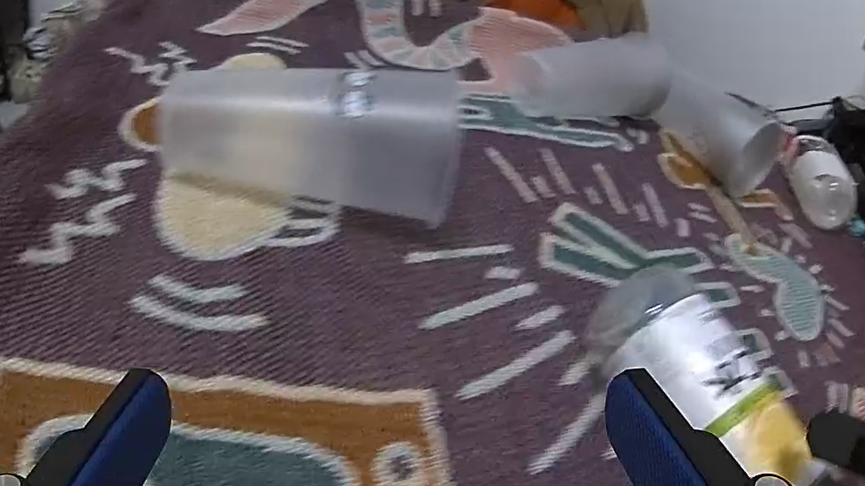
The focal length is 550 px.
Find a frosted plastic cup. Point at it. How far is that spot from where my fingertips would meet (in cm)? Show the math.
Where the fingertips would meet: pixel (383, 358), depth ≈ 13.1 cm
Frosted plastic cup: pixel (377, 139), depth ≈ 25.7 cm
Forward = object depth − fingertip depth = 25.7 − 13.1 = 12.6 cm
Right of the fingertips ≈ -0.3 cm
Down from the fingertips ≈ -7.1 cm
Total distance = √(forward² + right² + down²) = √(12.6² + (-0.3)² + (-7.1)²) = 14.5 cm
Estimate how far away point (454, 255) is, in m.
0.29
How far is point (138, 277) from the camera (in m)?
0.23
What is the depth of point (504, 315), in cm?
27.0
